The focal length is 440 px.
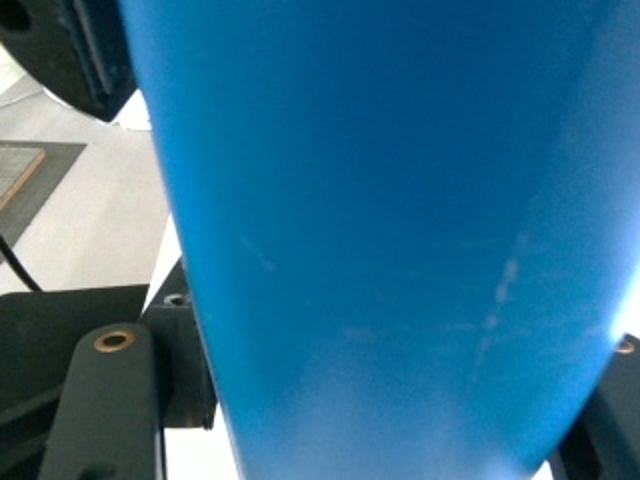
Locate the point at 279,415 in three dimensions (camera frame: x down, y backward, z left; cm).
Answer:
(2.5, -6.1, 0.6)

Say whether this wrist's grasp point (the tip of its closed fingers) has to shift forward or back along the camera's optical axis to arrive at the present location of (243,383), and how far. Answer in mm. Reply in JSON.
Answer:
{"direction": "back", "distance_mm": 53}

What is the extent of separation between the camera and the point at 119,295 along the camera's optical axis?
35.5 centimetres

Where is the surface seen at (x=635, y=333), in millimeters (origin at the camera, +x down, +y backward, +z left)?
(46, -222, -154)

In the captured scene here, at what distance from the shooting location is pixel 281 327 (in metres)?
0.051

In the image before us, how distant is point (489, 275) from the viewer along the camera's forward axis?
0.045 metres

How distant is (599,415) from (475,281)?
0.039m

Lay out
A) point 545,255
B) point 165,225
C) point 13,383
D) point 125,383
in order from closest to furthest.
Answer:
point 545,255
point 125,383
point 13,383
point 165,225

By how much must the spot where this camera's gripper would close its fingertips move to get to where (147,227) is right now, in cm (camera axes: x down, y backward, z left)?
(-4.6, -116.2, 52.1)

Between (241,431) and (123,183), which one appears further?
(123,183)

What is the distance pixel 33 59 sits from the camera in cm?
6.2

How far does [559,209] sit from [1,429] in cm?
7.9

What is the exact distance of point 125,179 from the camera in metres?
1.436

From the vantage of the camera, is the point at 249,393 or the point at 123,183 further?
the point at 123,183

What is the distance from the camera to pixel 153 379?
0.066m

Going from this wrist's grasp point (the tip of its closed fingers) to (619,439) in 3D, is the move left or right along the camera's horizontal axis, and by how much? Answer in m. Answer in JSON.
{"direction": "right", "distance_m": 0.038}

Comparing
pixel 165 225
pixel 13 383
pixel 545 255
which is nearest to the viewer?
pixel 545 255

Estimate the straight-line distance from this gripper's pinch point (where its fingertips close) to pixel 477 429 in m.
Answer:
0.059

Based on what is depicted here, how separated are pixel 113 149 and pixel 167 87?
1.735m

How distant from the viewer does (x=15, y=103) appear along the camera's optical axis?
70.07 inches

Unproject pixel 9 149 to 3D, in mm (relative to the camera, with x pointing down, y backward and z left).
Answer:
(-329, -1489, 1120)

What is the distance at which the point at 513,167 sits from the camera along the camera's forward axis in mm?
38

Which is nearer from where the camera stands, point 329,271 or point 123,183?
point 329,271

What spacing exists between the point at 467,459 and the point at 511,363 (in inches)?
0.82

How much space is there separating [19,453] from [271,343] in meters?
0.044

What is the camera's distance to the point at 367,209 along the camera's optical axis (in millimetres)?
40
